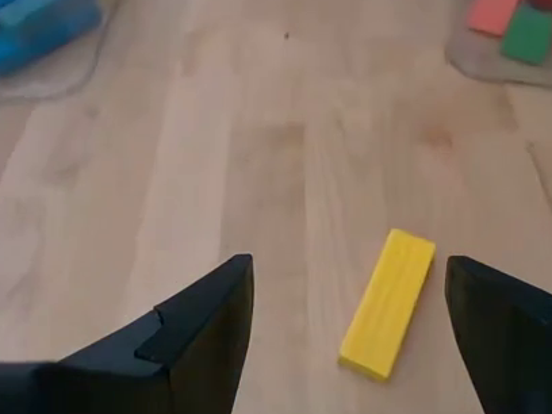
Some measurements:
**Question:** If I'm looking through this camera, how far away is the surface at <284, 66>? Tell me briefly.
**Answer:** Estimated at 32.1 centimeters.

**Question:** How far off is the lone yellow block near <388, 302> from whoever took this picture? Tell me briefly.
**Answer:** Roughly 20.4 centimeters.

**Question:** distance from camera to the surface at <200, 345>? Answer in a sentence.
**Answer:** I'd say 7.0 centimeters.

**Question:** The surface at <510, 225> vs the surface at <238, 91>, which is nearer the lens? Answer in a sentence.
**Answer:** The surface at <510, 225> is nearer the lens.

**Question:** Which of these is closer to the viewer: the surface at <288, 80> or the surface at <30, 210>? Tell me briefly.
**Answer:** Going with the surface at <30, 210>.

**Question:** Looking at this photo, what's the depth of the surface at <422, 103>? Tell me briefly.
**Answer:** Close to 29.1 centimeters.

